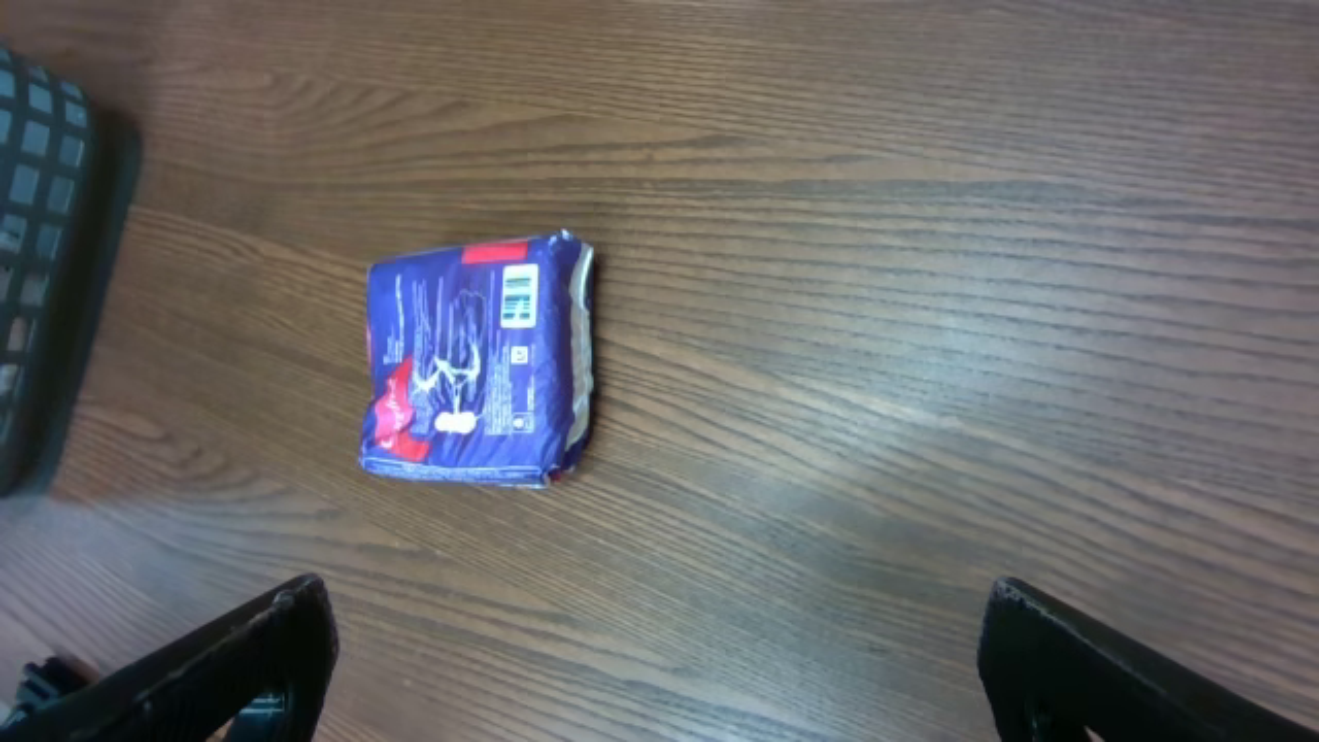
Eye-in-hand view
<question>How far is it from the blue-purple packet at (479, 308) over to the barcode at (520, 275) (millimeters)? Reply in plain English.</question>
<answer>28 millimeters</answer>
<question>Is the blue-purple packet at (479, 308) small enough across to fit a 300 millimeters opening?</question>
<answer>Yep</answer>
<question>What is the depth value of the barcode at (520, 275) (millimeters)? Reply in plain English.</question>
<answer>It's roughly 339 millimeters from the lens.</answer>
